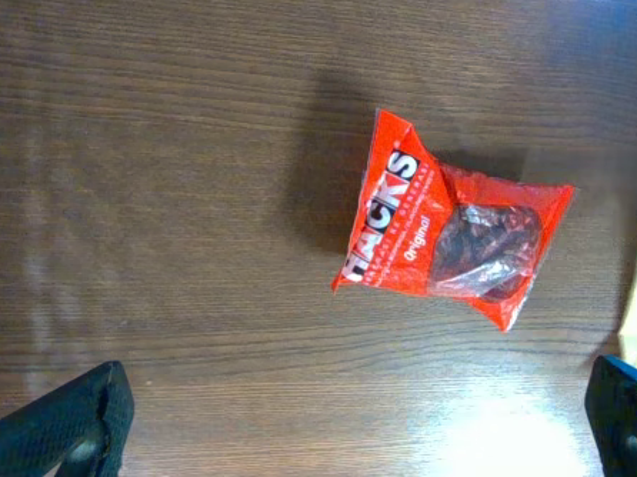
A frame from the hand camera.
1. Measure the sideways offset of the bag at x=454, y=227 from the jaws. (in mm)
About 60 mm to the right, I think.
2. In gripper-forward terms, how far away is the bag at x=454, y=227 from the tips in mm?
201 mm in the pointing direction.
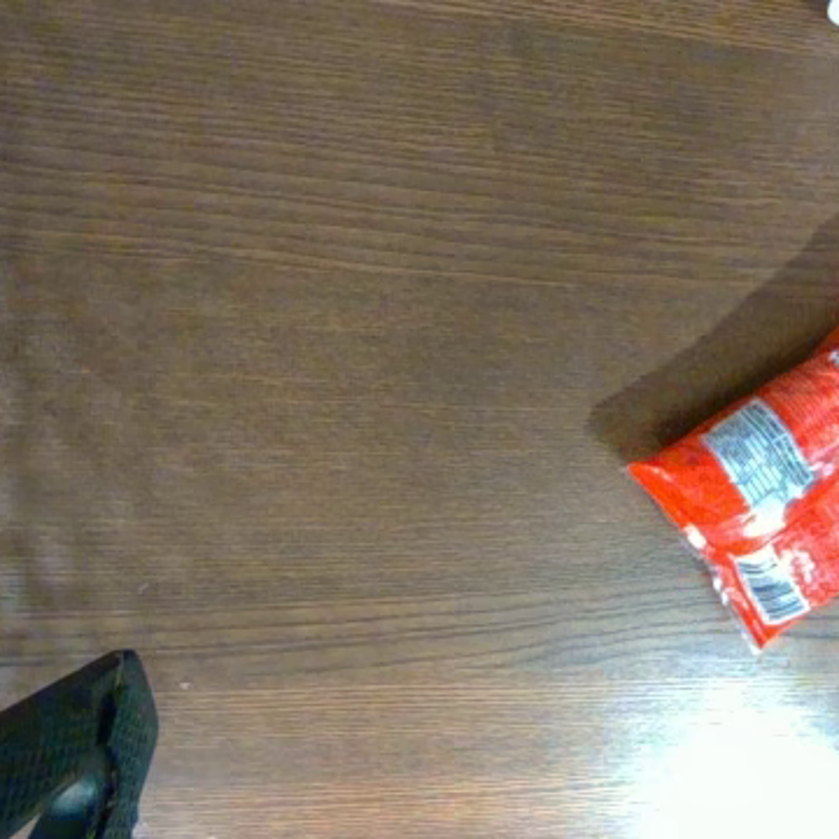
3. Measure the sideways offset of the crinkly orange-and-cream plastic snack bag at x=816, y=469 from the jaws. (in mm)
About 117 mm to the right, I think.
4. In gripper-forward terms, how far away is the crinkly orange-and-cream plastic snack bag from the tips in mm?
201 mm in the pointing direction.
